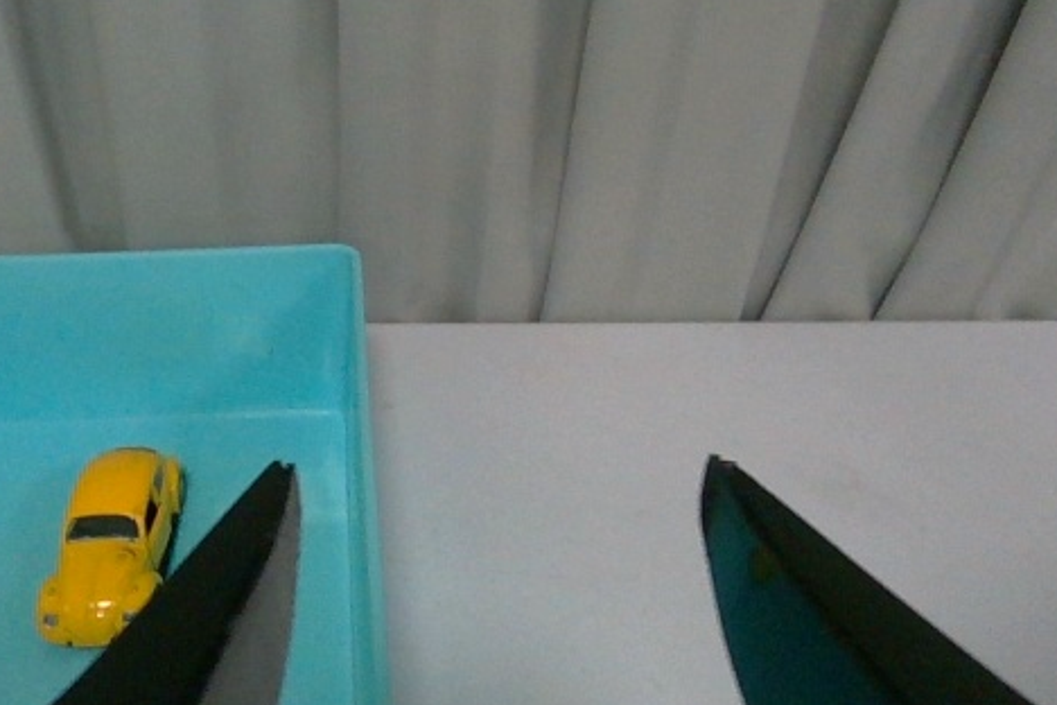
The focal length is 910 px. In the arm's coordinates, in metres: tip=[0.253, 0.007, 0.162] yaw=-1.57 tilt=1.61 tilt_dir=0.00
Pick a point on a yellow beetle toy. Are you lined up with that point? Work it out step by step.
Yellow beetle toy: at (107, 547)
Where the gripper would land if it went straight down: below the picture
Offset right in the picture ≈ -0.126 m
Offset up in the picture ≈ 0.197 m
Picture right, in the arm's axes = (cos(yaw), sin(yaw)) = (cos(-1.57), sin(-1.57)) = (0.001, -1.000)
Picture up, in the arm's axes = (-sin(yaw), cos(yaw)) = (1.000, 0.001)
Move = offset right × picture right + offset up × picture up = -0.126 × (0.001, -1.000) + 0.197 × (1.000, 0.001) = (0.197, 0.126) m
Goal = tip + move = (0.253, 0.007) + (0.197, 0.126) = (0.450, 0.133) m
Length of the move = √(0.197² + 0.126²) = 0.234 m
Lined up (within 0.02 m)? 0.234 ≥ 0.02, so no
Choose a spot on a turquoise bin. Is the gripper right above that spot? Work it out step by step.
Turquoise bin: at (319, 281)
Where the gripper would land if it went straight down: below the picture
Offset right in the picture ≈ -0.047 m
Offset up in the picture ≈ 0.328 m
Picture right, in the arm's axes = (cos(yaw), sin(yaw)) = (cos(-1.57), sin(-1.57)) = (0.001, -1.000)
Picture up, in the arm's axes = (-sin(yaw), cos(yaw)) = (1.000, 0.001)
Move = offset right × picture right + offset up × picture up = -0.047 × (0.001, -1.000) + 0.328 × (1.000, 0.001) = (0.328, 0.047) m
Goal = tip + move = (0.253, 0.007) + (0.328, 0.047) = (0.581, 0.054) m
Length of the move = √(0.328² + 0.047²) = 0.331 m
Lined up (within 0.02 m)? 0.331 ≥ 0.02, so no
